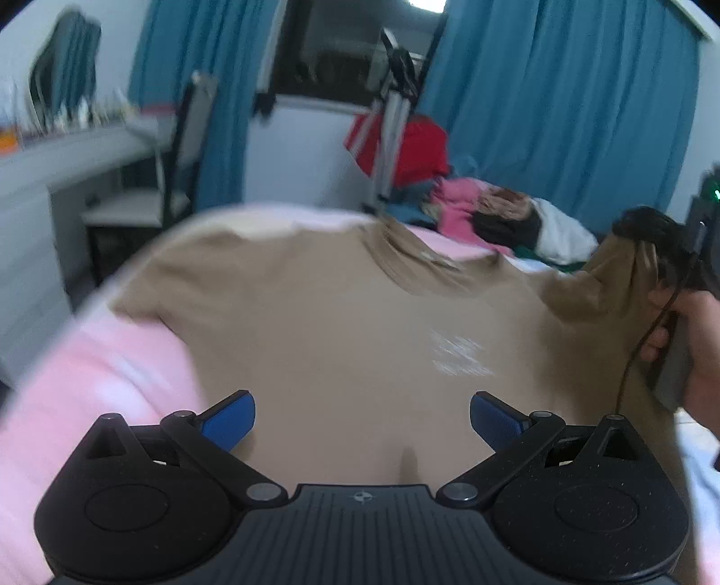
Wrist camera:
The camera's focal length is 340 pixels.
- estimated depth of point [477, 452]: 22.6 cm
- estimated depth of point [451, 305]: 35.7 cm
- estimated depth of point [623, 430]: 7.0 cm
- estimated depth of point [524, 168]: 143.9 cm
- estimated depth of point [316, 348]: 27.2 cm
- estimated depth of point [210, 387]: 22.1 cm
